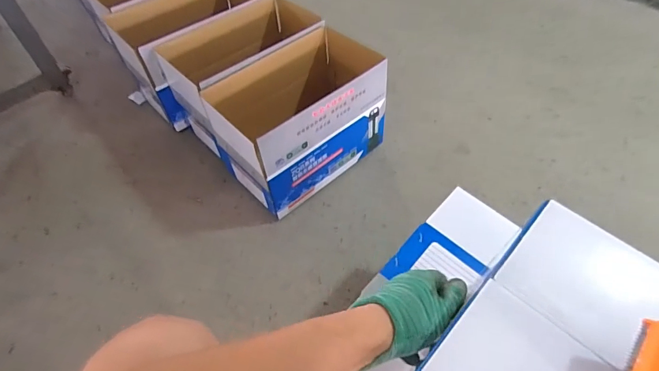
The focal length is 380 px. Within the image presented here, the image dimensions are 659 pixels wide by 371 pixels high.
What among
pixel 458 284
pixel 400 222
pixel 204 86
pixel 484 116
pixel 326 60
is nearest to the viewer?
pixel 458 284

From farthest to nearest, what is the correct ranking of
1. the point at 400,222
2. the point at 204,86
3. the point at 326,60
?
the point at 326,60, the point at 400,222, the point at 204,86

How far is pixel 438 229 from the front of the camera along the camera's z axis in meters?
0.675

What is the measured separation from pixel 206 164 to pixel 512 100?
0.956m

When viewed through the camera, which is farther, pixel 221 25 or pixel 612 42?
pixel 612 42

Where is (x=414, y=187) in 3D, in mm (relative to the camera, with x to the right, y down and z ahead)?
(227, 5, 1008)

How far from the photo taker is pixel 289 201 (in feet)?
3.062

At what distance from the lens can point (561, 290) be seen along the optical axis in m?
0.324

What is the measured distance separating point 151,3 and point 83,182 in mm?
539

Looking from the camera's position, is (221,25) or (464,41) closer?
(221,25)

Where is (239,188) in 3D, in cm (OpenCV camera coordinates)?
(-24.2, 0.8, 100.4)

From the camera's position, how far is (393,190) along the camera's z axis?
100.8cm

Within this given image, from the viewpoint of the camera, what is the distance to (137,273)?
2.875ft

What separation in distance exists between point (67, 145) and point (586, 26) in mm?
1859

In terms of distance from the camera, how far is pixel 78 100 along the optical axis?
119.2 centimetres

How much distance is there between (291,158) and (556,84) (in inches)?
37.90

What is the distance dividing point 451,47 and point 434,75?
0.139 meters

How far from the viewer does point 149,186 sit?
1.013 metres

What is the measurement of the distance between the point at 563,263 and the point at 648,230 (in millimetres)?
875

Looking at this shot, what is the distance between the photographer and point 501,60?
1.276 m

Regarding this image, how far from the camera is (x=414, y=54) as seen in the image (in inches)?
50.74

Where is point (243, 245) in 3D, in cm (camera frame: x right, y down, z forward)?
(-21.2, 14.7, 92.4)

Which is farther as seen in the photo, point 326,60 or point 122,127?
point 122,127
